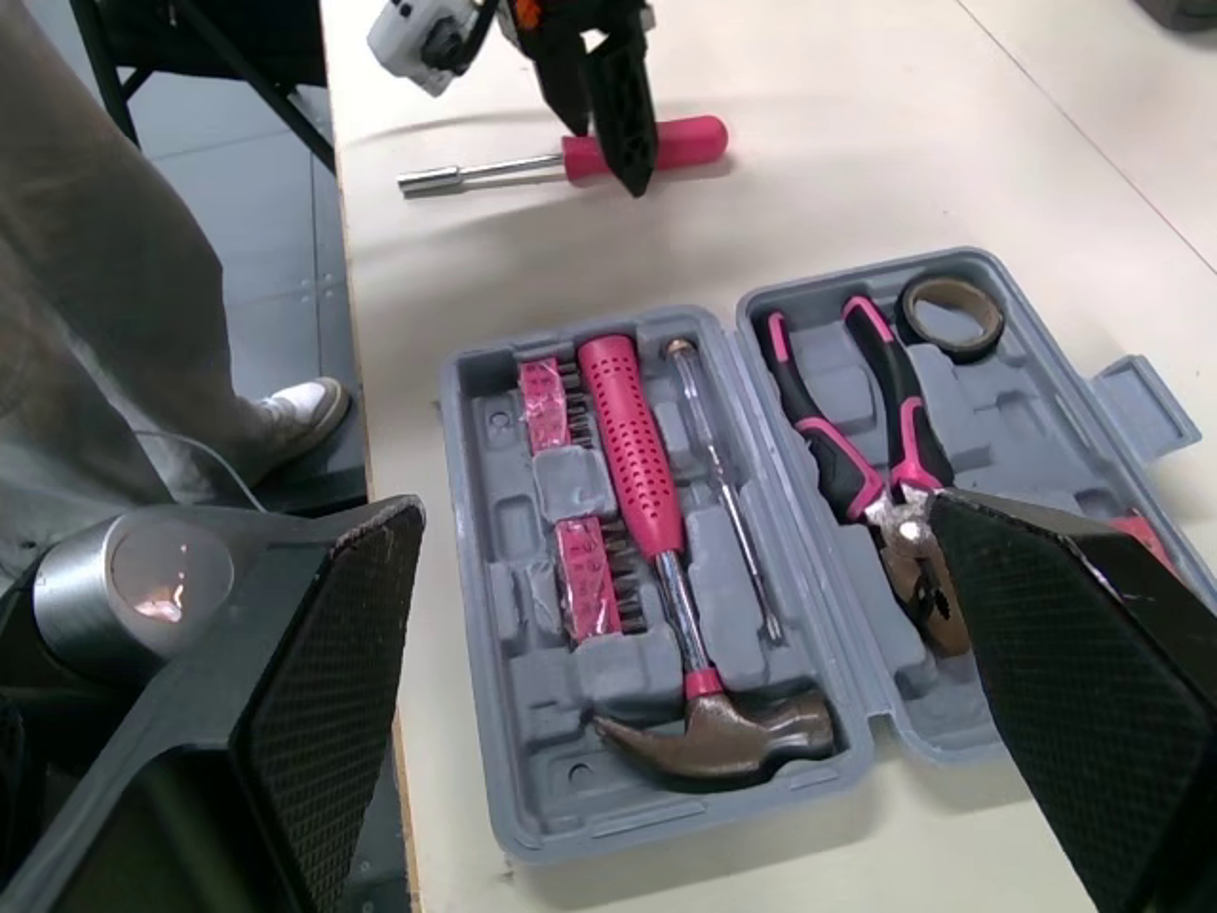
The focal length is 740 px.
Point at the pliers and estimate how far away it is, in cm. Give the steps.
Position in the image: (856, 489)
Edge pixels: (827, 500), (942, 451)
Span in the image = √((942 − 827)² + (500 − 451)²) = 125 px
Actual span ≈ 4.9 cm
Depth = focal length × actual span ÷ span in the image = 740 × 4.9 ÷ 125 = 29.0 cm
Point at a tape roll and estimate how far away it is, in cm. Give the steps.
Position in the image: (957, 295)
Edge pixels: (906, 289), (996, 342)
Span in the image = √((996 − 906)² + (342 − 289)²) = 104 px
Actual span ≈ 4.3 cm
Depth = focal length × actual span ÷ span in the image = 740 × 4.3 ÷ 104 = 30.6 cm
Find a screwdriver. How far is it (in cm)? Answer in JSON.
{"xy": [695, 141], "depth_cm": 38.3}
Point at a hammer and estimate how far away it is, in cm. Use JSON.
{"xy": [729, 746], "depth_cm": 23.2}
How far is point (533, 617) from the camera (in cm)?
26.4
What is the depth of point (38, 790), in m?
0.275
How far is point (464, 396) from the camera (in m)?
0.314
